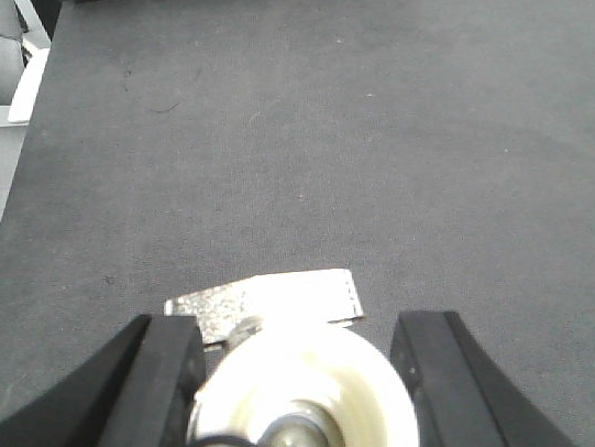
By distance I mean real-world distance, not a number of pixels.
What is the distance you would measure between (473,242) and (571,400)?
15.8 cm

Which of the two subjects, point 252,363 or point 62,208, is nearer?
point 252,363

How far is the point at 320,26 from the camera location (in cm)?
76.2

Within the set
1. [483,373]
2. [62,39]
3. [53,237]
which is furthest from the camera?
[62,39]

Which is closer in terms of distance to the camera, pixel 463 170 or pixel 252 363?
pixel 252 363

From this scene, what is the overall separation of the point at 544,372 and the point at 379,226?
7.63 inches

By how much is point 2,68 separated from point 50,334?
0.759 meters

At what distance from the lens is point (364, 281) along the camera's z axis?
520mm

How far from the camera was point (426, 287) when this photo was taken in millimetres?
513

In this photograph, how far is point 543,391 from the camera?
0.450 meters

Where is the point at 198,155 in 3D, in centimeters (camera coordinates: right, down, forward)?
(-11.6, -7.9, 63.2)

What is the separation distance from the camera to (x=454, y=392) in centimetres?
9.4

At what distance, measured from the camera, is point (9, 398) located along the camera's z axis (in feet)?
1.563

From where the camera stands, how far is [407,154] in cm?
61.1

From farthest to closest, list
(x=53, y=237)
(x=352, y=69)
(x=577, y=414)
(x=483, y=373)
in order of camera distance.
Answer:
(x=352, y=69) > (x=53, y=237) > (x=577, y=414) > (x=483, y=373)

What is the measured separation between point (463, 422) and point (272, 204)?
1.643 ft

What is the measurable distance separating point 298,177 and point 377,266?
140 millimetres

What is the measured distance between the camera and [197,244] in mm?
558

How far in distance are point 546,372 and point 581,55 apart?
1.440 feet

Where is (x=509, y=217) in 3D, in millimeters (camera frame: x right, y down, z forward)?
(213, -6, 553)

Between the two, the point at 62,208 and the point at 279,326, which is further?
the point at 62,208

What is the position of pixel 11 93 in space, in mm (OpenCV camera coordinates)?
(-574, -262, 1078)

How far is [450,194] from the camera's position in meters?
0.575
